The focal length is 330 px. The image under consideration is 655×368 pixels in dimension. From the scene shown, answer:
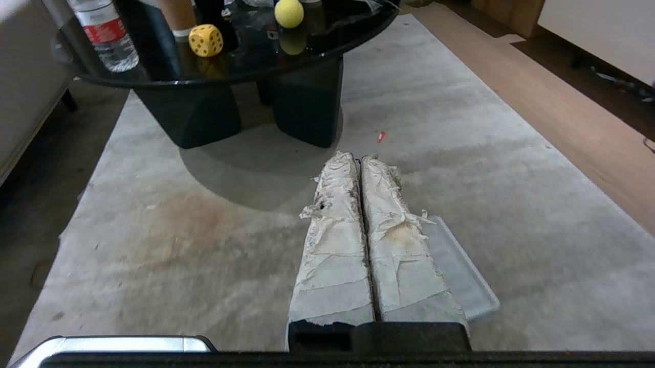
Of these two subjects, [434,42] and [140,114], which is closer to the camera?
[140,114]

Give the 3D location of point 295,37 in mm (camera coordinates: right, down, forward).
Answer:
(-74, -335, 741)

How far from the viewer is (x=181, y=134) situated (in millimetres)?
1110

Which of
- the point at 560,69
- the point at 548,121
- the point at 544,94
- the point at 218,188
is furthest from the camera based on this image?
the point at 560,69

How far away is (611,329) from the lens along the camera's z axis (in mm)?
669

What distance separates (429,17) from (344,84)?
33.02 inches

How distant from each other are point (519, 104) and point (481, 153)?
358mm

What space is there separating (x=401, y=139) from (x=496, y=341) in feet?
2.21

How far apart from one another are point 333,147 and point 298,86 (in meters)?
0.25

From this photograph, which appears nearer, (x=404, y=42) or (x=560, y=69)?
(x=560, y=69)

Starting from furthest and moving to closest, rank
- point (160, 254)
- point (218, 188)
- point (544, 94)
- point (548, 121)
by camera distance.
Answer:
point (544, 94)
point (548, 121)
point (218, 188)
point (160, 254)

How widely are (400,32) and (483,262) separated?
1.37 meters

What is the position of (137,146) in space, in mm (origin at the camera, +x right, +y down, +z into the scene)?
(-700, -142, 1206)

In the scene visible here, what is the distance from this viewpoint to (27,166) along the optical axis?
45.90 inches

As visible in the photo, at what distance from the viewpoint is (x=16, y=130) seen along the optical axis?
0.98m

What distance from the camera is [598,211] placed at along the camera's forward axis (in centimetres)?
87.4

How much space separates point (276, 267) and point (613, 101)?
4.447 ft

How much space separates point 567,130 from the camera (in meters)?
1.12

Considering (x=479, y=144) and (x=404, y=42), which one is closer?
(x=479, y=144)

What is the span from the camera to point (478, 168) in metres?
1.01

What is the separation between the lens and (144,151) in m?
1.18

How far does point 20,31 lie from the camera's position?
106.6cm

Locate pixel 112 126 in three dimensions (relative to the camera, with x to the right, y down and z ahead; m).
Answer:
(-0.865, -0.238, 1.315)
